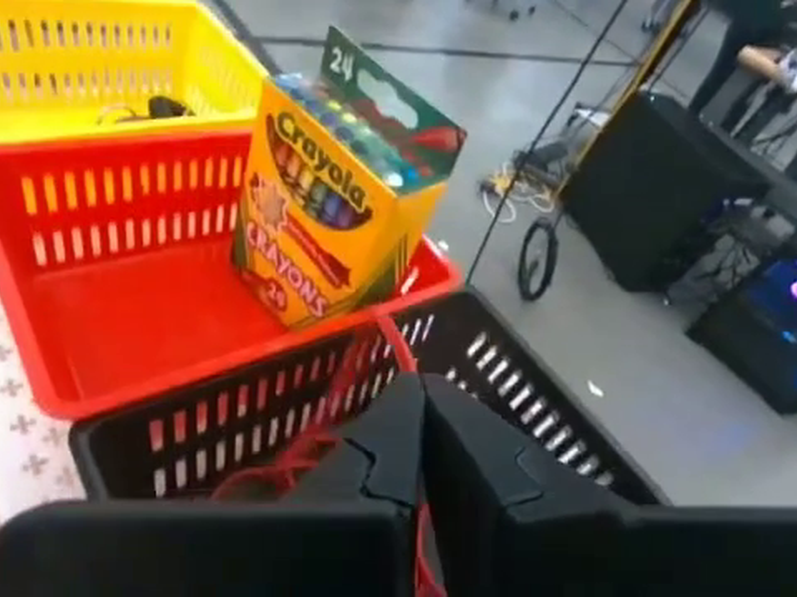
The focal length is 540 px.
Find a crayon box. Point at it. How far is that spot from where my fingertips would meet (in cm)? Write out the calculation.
Where the fingertips would meet: at (430, 393), depth ≈ 10.9 cm
Crayon box: at (354, 151), depth ≈ 17.9 cm
Forward = object depth - fingertip depth = 17.9 - 10.9 = 7.0 cm
Right of the fingertips ≈ -1.8 cm
Down from the fingertips ≈ -6.9 cm
Total distance = √(forward² + right² + down²) = √(7.0² + (-1.8)² + (-6.9)²) = 10.0 cm
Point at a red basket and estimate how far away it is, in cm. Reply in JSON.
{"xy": [103, 214], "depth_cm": 22.2}
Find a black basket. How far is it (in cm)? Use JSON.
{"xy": [161, 448], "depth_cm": 16.0}
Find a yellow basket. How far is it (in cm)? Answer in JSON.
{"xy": [10, 72], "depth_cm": 26.5}
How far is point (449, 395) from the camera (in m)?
0.093
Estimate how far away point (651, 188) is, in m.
2.052
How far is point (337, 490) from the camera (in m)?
0.061
